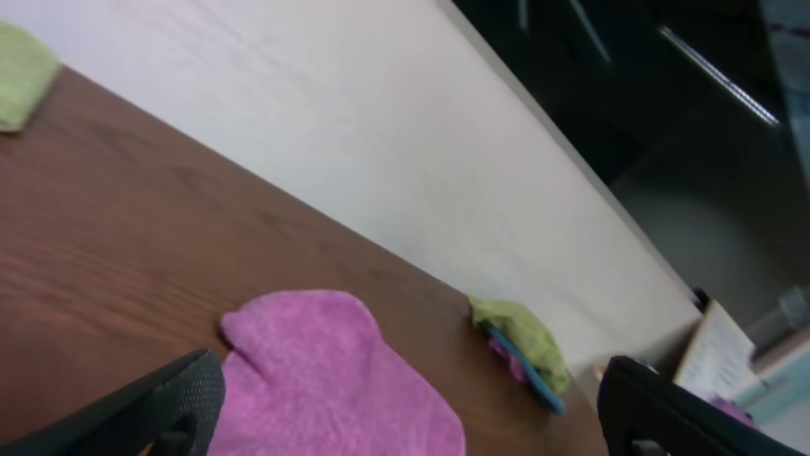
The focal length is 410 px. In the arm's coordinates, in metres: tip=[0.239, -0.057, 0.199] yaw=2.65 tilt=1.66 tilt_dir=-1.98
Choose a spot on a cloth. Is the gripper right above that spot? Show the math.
Cloth: pixel (337, 379)
Where the gripper would land: below the picture
Offset right in the picture ≈ 0.086 m
Offset up in the picture ≈ 0.252 m
Picture right, in the arm's axes = (cos(yaw), sin(yaw)) = (cos(2.65), sin(2.65)) = (-0.882, 0.472)
Picture up, in the arm's axes = (-sin(yaw), cos(yaw)) = (-0.472, -0.882)
Move = offset right × picture right + offset up × picture up = 0.086 × (-0.882, 0.472) + 0.252 × (-0.472, -0.882) = (-0.195, -0.182) m
Goal = tip + move = (0.239, -0.057) + (-0.195, -0.182) = (0.044, -0.239) m
Length of the move = √((-0.195)² + (-0.182)²) = 0.267 m
Lined up (within 0.02 m)? 0.267 ≥ 0.02, so no
